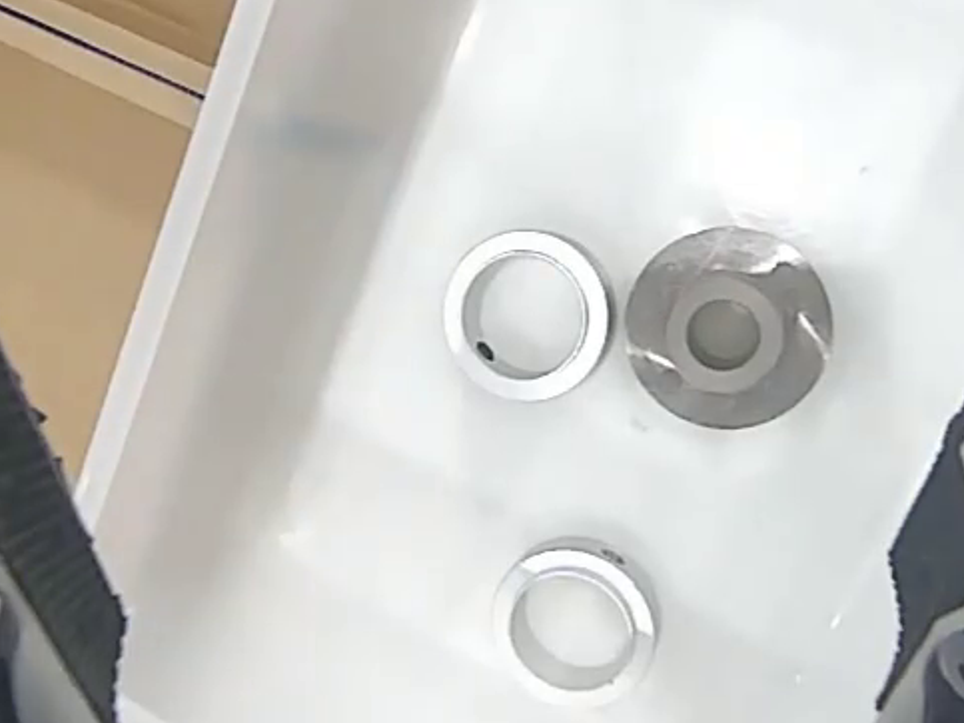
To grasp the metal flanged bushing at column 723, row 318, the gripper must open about 5 cm.
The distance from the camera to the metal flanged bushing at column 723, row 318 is 25 cm.
